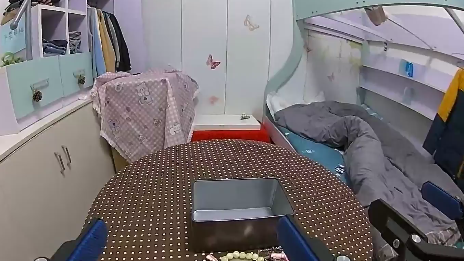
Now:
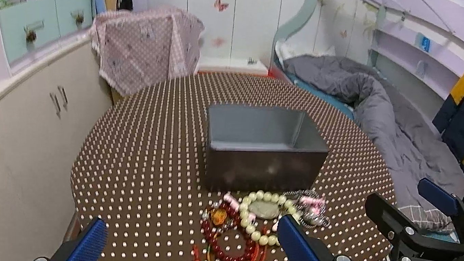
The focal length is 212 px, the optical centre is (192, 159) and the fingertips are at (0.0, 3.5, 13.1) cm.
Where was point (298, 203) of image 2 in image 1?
[269, 259]
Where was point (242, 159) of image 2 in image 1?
[221, 227]
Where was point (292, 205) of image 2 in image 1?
[264, 260]
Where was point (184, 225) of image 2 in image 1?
out of view
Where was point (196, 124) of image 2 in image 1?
[187, 193]
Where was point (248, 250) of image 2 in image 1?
out of view
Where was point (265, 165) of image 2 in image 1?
[240, 230]
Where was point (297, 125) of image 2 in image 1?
[272, 191]
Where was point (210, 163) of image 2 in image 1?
[194, 231]
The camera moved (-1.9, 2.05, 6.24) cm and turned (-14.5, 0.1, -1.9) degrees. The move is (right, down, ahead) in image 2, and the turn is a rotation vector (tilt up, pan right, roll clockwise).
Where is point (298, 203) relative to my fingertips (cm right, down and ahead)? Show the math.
Match in image 1: (269, 259)
Lens distortion: large, but it mostly cancels out here
Without the rotation = (269, 259) rotated by (14.5, -0.1, 1.9) degrees = (260, 201)
Parallax in x = 260 - 298 = -38 px
Pixels from centre = 260 - 192 = 68 px
Depth = (focal length * move right - pixels from centre * move ahead) / parallax = (212 * (-1.9) - 68 * 6.24) / (-38) = (-402.8 - 424.32) / (-38) = -827.12 / (-38) = 21.8 cm
Right of the camera ~ 12.2 cm
Down from the camera ~ 5.1 cm
From the fingertips = (right, down, depth) - fingertips = (12.2, 5.1, 21.8) - (0.0, 3.5, 13.1) = (12.2, 1.6, 8.7) cm
Between the fingers? no
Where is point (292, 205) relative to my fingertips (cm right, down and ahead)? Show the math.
Match in image 1: (264, 260)
Lens distortion: large, but it mostly cancels out here
Without the rotation = (264, 260) rotated by (14.5, -0.1, 1.9) degrees = (255, 202)
Parallax in x = 255 - 292 = -37 px
Pixels from centre = 255 - 192 = 63 px
Depth = (focal length * move right - pixels from centre * move ahead) / parallax = (212 * (-1.9) - 63 * 6.24) / (-37) = (-402.8 - 393.12) / (-37) = -795.92 / (-37) = 21.5 cm
Right of the camera ~ 11.3 cm
Down from the camera ~ 5.2 cm
From the fingertips = (right, down, depth) - fingertips = (11.3, 5.2, 21.5) - (0.0, 3.5, 13.1) = (11.3, 1.7, 8.4) cm
Between the fingers? no
